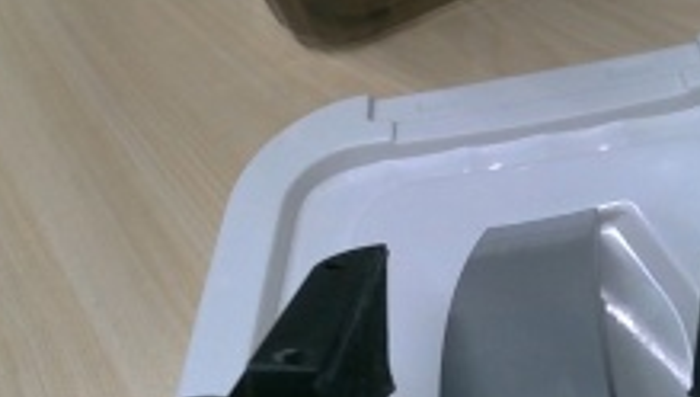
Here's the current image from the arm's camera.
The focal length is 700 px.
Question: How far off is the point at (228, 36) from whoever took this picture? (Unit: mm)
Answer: 272 millimeters

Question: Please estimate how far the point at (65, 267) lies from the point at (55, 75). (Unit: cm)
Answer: 10.4 centimeters

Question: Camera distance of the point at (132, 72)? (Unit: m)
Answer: 0.273 meters

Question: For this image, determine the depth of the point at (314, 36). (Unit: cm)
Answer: 24.1 centimeters

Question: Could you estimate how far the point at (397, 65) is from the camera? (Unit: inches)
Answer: 9.0 inches

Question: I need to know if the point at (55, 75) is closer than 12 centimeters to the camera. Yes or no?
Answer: no

